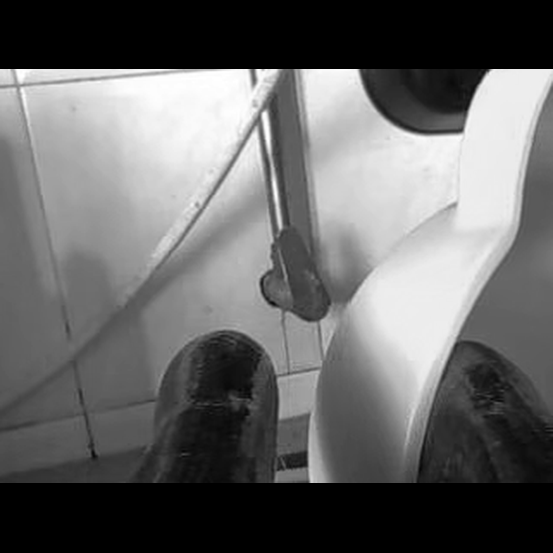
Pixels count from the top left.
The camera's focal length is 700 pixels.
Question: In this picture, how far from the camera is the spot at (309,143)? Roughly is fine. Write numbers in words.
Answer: Fifty-four centimetres

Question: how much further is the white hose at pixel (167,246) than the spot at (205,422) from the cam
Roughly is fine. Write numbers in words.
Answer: Forty-two centimetres

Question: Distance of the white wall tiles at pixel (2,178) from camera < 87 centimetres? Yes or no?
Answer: Yes

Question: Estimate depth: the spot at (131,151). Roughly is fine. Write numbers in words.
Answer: Fifty-one centimetres

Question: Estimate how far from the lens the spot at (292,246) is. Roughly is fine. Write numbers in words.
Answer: Forty-nine centimetres

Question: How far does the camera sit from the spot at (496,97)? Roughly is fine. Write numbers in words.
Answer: Twelve centimetres

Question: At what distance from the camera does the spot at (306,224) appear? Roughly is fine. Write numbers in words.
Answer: Fifty-four centimetres

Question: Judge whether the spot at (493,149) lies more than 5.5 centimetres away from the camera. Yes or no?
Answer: Yes

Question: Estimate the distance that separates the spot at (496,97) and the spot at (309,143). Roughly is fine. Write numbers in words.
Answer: Forty-three centimetres

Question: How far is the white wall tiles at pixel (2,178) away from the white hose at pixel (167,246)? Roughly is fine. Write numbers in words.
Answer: Twelve centimetres

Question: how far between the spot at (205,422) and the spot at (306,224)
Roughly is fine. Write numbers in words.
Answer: Forty-seven centimetres

